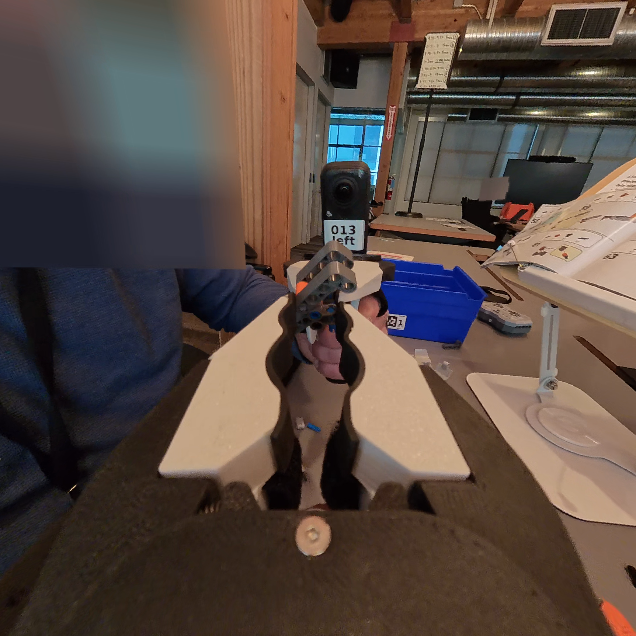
Euclidean distance the surface at x=315, y=261 to the surface at x=273, y=208	690 millimeters
camera depth of the surface at x=202, y=463	63 millimeters
camera depth of the surface at x=298, y=316	148 millimeters
depth of the surface at x=456, y=275	670 millimeters
the surface at x=327, y=17 depth value	4366 millimeters
closer to camera (the surface at x=444, y=374 vs the surface at x=315, y=261)	the surface at x=315, y=261
depth reading for the surface at x=273, y=208	779 millimeters
